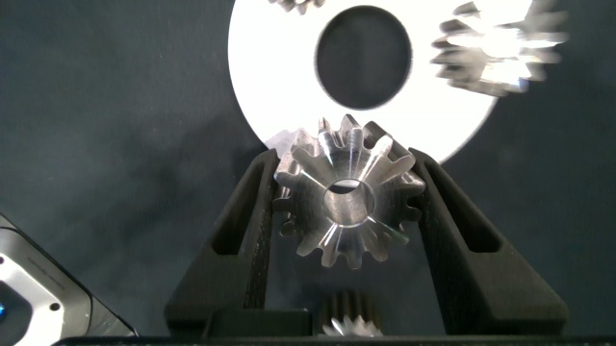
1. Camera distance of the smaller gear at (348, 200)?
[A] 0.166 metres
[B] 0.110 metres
[B] 0.110 metres
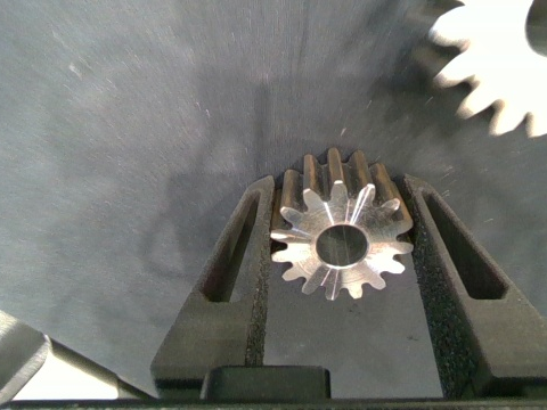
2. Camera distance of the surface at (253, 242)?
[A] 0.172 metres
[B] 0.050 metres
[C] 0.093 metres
[C] 0.093 metres
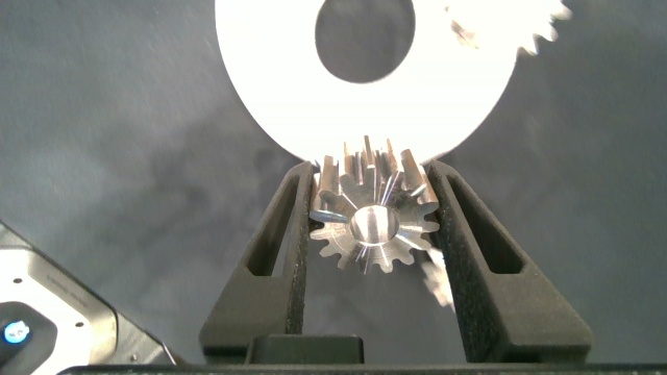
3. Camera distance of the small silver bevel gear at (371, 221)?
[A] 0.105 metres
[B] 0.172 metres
[A] 0.105 metres
